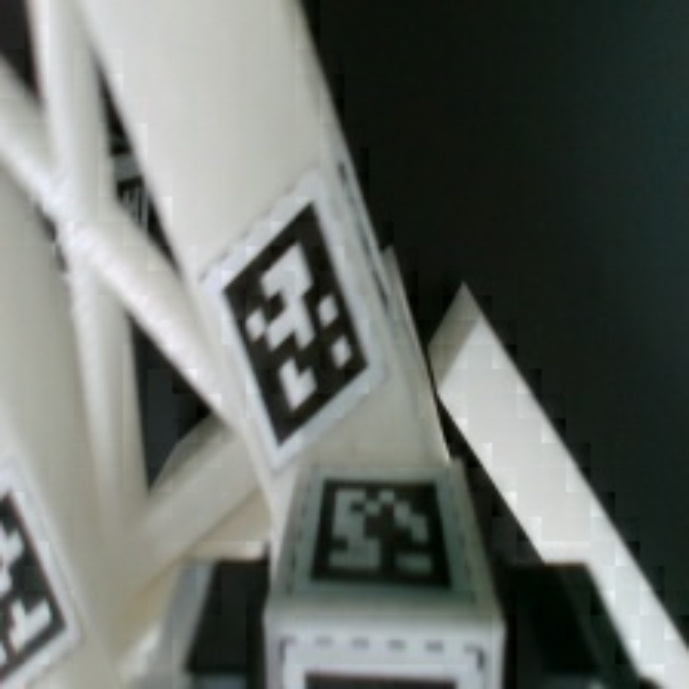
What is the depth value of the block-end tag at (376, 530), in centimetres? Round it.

approximately 7 cm

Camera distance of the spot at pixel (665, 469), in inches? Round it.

approximately 8 in

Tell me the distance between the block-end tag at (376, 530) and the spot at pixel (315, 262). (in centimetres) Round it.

approximately 3 cm

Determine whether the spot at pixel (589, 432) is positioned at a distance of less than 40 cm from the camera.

yep

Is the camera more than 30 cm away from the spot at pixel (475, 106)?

nope

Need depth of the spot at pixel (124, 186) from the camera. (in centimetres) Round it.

approximately 18 cm

